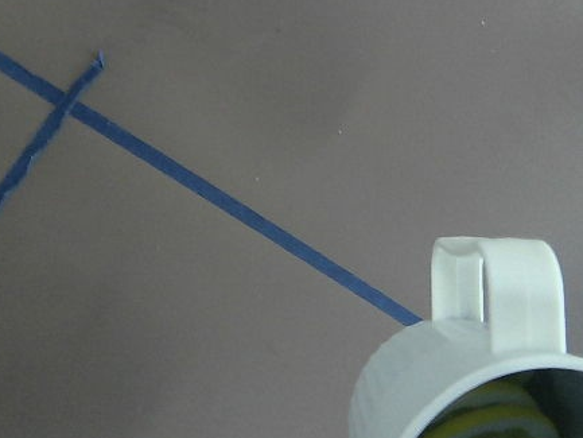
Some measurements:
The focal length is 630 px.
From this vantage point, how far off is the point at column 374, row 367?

It's 0.234 m away.

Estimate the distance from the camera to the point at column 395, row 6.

I'd estimate 0.395 m.

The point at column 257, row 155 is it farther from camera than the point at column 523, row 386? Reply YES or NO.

YES

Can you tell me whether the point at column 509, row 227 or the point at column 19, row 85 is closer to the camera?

The closer one is the point at column 19, row 85.

